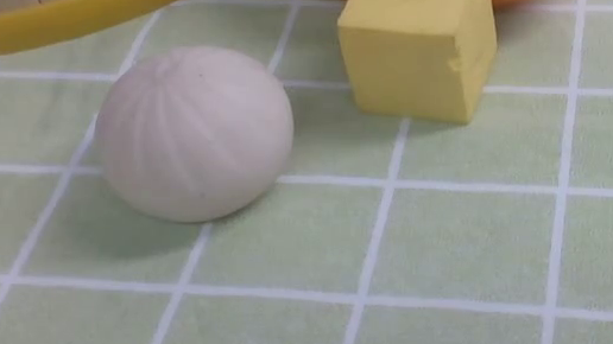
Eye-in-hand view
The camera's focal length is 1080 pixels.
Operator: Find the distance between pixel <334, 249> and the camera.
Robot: about 28.2 cm
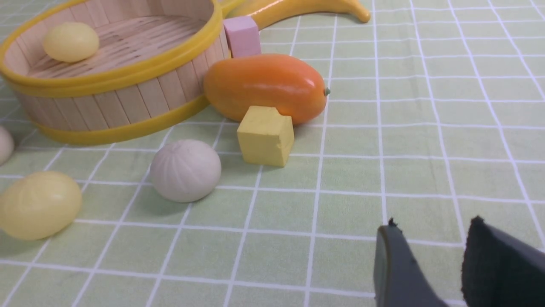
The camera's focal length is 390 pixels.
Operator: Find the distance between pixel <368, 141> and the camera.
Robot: about 31.8 cm
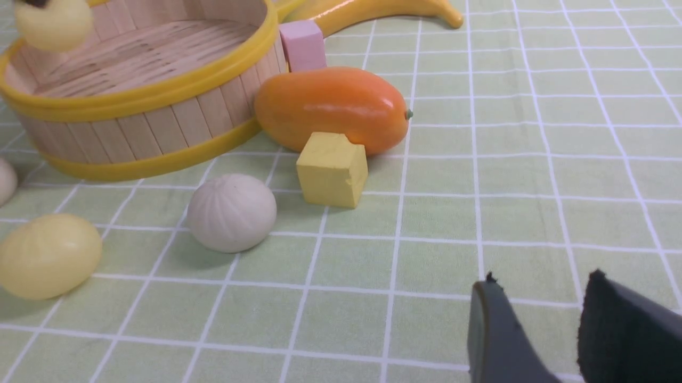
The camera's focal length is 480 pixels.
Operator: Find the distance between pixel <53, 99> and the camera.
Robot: about 32.3 cm
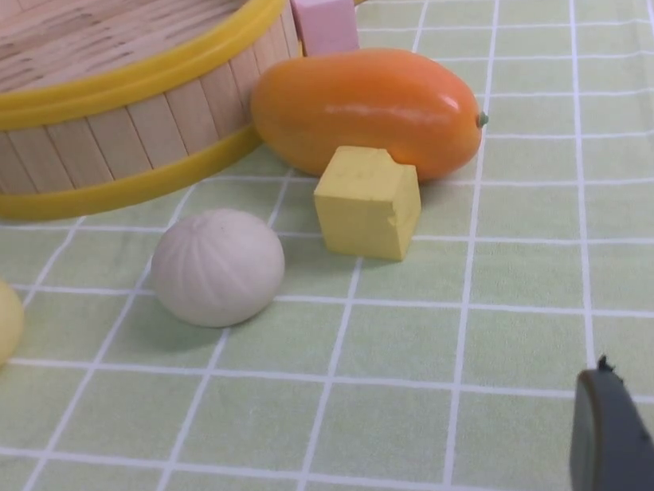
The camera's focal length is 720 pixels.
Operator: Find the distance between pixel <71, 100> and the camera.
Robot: about 32.5 cm
